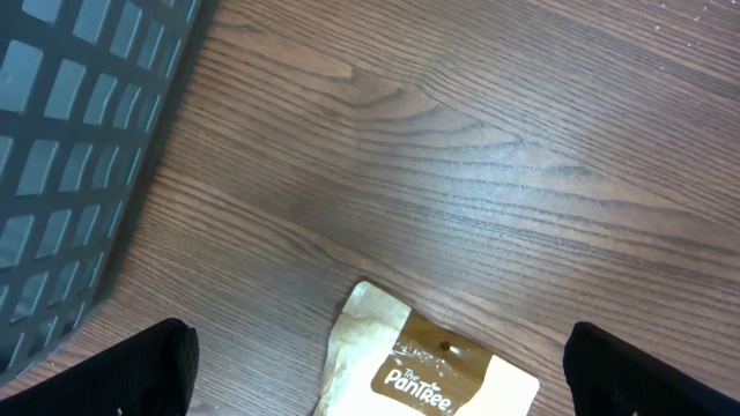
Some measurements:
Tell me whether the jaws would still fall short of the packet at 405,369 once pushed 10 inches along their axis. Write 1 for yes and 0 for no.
0
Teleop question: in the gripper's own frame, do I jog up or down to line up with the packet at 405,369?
down
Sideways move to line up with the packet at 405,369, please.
right 0.9 inches
